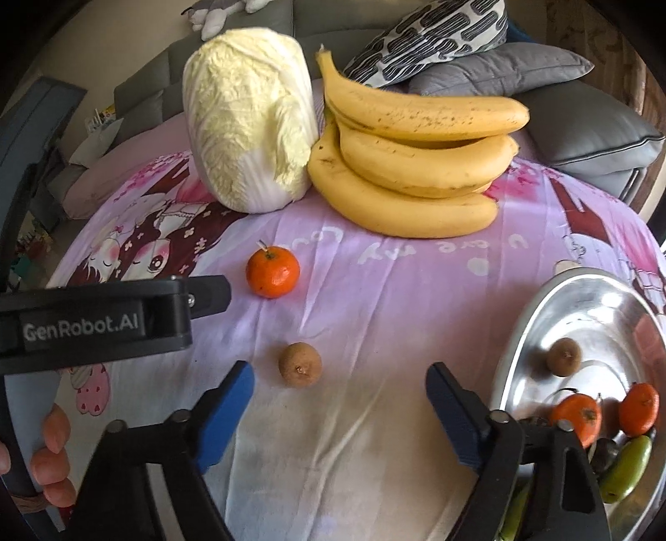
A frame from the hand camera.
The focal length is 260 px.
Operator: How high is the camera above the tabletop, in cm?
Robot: The camera is at 14.6 cm.
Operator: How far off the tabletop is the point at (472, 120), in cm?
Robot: It's 8.5 cm up.
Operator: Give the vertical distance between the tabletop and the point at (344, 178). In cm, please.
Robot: It's 3.8 cm up.
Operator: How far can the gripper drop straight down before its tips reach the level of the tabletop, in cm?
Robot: The tips are 1.8 cm up.
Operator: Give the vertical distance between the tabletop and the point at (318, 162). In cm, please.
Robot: It's 4.8 cm up.
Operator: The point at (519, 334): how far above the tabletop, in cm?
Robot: It's 3.1 cm up.
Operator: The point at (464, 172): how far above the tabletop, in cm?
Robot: Its height is 5.1 cm.
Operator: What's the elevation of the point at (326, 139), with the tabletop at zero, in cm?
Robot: It's 6.1 cm up.
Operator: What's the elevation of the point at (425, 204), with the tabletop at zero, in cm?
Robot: It's 2.3 cm up.
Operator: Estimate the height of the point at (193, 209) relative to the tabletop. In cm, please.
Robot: Its height is 0.0 cm.
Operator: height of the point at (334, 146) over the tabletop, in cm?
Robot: Its height is 5.6 cm.
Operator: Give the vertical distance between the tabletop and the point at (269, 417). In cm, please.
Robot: Its height is 0.0 cm.
